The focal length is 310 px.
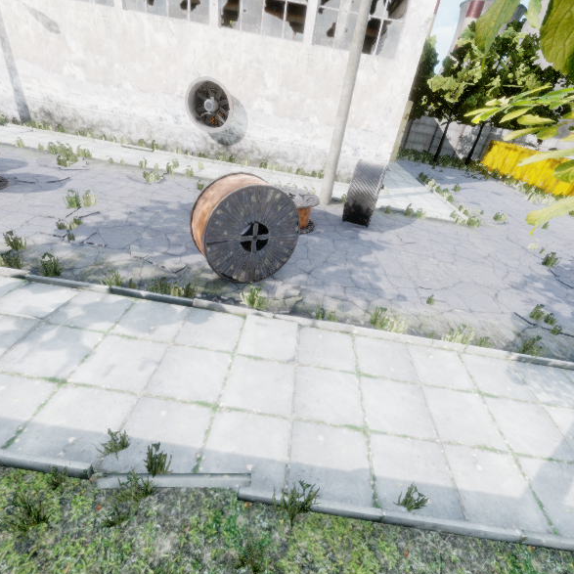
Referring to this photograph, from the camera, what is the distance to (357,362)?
17.0 ft

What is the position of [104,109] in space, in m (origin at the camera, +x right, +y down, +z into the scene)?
(-9.02, -8.77, 15.91)

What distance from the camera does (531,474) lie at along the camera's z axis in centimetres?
385

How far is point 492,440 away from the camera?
13.8 ft

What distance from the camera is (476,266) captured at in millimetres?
9521

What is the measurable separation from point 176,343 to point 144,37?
15826 mm

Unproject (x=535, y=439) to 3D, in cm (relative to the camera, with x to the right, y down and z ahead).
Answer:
(354, 217, 432)

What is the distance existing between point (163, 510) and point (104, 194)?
9857 millimetres

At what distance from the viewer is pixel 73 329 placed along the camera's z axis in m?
4.91

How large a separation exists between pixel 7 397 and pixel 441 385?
600 centimetres

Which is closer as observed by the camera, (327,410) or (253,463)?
(253,463)

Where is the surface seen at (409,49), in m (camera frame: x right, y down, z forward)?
(5.26, -10.18, 13.66)

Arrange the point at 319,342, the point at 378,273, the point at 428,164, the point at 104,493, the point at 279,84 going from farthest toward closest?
1. the point at 428,164
2. the point at 279,84
3. the point at 378,273
4. the point at 319,342
5. the point at 104,493

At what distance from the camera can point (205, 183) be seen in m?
12.8

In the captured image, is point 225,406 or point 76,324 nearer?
point 225,406

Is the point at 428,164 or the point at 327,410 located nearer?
the point at 327,410

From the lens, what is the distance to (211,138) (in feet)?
53.0

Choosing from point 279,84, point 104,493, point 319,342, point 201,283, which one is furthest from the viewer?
point 279,84

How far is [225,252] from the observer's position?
610 centimetres

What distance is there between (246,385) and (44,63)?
63.2 ft

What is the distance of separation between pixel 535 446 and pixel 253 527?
3983mm

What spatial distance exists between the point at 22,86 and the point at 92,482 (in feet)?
66.7

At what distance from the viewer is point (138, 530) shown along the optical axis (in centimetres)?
285
